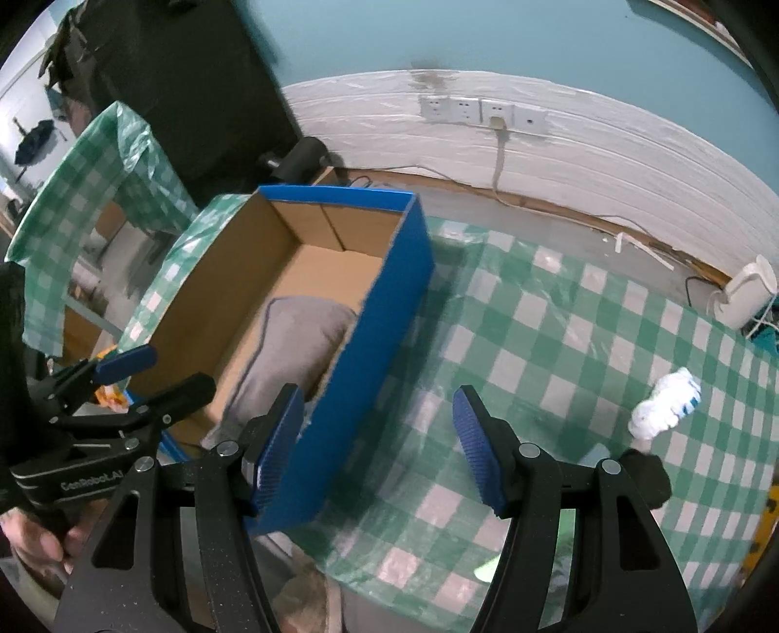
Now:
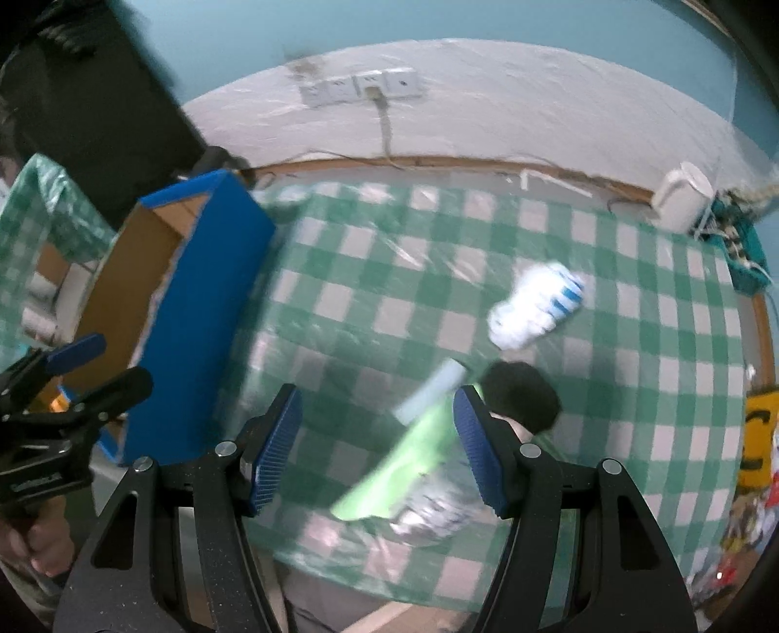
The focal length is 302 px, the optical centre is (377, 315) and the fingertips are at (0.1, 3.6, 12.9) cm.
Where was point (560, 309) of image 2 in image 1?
[684, 413]
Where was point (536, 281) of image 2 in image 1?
[674, 386]
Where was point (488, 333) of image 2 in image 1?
[628, 423]
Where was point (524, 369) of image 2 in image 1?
[648, 456]
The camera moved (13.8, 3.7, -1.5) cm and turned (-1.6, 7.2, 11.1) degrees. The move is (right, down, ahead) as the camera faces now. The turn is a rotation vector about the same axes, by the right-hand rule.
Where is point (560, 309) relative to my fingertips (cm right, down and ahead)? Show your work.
Match in image 1: (684, 413)
Lens distortion: too large to triangulate
Estimated depth: about 21.1 cm
Right of the camera: about 14.8 cm
Down from the camera: about -0.5 cm
From the fingertips = (right, down, depth) - fingertips = (14.8, -0.5, 21.1) - (0.1, 3.6, 12.9) = (14.7, -4.1, 8.2) cm
Between the fingers? no
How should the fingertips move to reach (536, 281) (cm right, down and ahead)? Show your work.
Match in image 1: (674, 386)
Lens distortion: too large to triangulate
Estimated depth: about 22.1 cm
Right of the camera: about 13.1 cm
Down from the camera: about -2.8 cm
From the fingertips = (right, down, depth) - fingertips = (13.1, -2.8, 22.1) - (0.1, 3.6, 12.9) = (13.0, -6.4, 9.2) cm
Between the fingers? no
